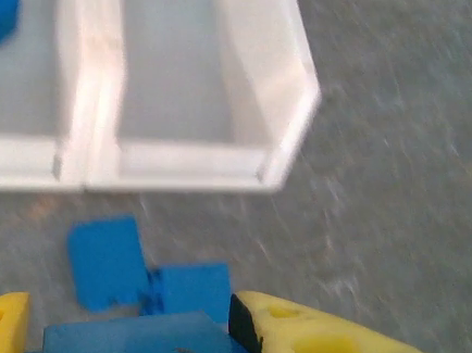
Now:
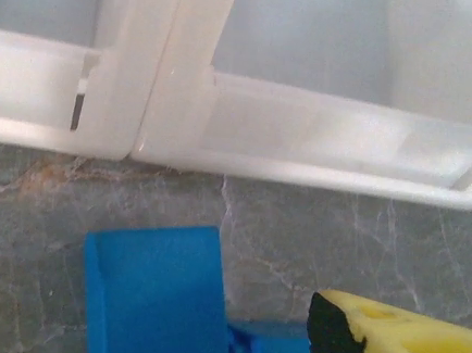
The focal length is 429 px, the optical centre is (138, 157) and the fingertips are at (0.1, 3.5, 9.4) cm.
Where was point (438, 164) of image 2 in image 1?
[247, 168]
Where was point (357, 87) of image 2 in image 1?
[214, 128]
